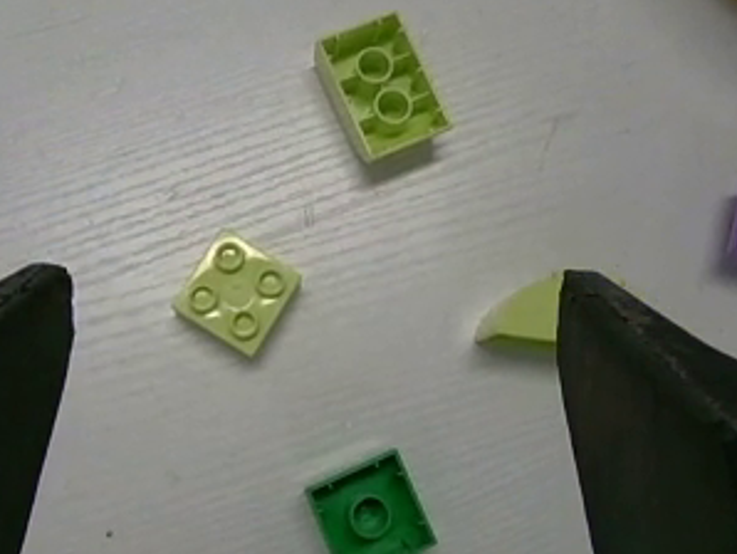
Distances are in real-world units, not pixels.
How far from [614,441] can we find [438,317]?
225 millimetres

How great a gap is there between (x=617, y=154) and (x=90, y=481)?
8.61 inches

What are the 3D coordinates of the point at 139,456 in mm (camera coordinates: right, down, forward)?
(-76, 59, 326)

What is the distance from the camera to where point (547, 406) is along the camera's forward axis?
344 millimetres

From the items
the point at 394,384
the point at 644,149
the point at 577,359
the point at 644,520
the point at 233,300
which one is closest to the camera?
the point at 644,520

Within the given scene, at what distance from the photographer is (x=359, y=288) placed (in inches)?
13.51

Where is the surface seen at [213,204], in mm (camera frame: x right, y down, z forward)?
(-55, -26, 342)

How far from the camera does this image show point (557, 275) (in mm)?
321

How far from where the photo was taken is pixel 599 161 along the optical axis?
36.0cm

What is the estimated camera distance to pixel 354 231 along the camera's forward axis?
346mm

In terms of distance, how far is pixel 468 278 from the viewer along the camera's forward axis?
0.348 metres

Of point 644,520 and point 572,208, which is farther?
point 572,208

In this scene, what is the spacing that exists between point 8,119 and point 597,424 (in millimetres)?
274

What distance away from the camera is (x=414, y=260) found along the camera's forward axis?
347 millimetres

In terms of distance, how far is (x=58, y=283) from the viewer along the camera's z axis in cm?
14.5

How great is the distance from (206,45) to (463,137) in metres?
0.101

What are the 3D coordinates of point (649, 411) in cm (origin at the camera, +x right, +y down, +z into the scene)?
(3.0, 1.4, 10.5)

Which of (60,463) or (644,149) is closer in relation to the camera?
(60,463)

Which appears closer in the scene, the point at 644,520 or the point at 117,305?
the point at 644,520

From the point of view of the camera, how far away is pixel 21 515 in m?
0.133

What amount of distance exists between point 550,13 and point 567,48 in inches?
0.60

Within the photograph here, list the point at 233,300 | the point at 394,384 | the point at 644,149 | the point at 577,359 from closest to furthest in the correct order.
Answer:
1. the point at 577,359
2. the point at 233,300
3. the point at 394,384
4. the point at 644,149

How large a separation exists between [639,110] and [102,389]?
0.720ft
